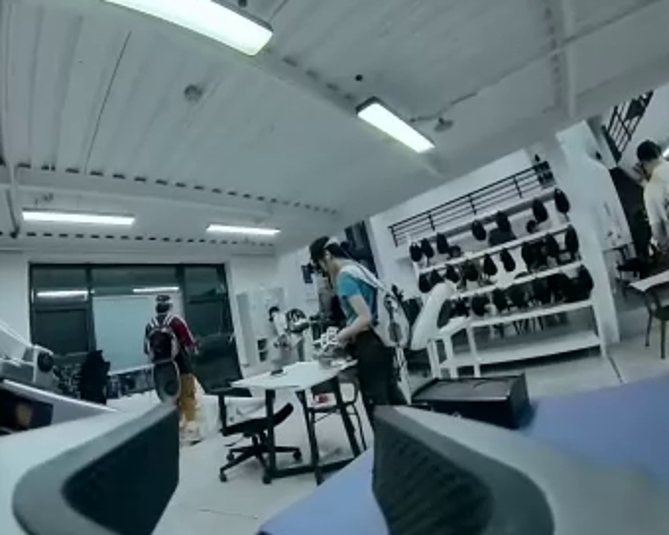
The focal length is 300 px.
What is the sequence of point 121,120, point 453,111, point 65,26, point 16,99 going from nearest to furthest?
point 65,26, point 16,99, point 121,120, point 453,111

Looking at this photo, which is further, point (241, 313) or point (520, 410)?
point (241, 313)

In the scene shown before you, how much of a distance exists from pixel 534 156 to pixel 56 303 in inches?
443.20

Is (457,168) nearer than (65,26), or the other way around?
(65,26)

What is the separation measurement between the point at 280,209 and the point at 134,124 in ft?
7.523

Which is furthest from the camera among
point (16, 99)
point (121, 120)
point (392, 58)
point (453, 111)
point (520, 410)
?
point (453, 111)

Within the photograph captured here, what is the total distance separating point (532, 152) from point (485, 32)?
7478mm

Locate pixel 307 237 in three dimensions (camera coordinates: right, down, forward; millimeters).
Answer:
(-419, -489, 4737)

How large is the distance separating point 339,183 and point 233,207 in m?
1.441

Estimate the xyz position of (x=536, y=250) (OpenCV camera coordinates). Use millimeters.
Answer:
(2183, -160, 3008)

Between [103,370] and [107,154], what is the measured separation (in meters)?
2.619

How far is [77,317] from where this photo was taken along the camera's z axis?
121.18 inches

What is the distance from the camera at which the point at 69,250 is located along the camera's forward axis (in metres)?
2.980

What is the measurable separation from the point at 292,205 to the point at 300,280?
1.597m

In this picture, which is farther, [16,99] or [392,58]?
[392,58]

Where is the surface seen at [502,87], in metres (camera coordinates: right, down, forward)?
(1.794, -1.791, 2.648)

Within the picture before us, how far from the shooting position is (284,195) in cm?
379.0

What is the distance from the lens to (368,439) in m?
2.270

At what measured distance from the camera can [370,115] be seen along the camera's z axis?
2.128 m

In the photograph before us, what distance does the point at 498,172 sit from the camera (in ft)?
25.952

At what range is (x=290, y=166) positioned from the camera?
3120mm

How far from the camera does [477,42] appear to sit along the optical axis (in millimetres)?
2007

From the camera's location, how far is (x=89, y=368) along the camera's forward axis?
109.52 inches
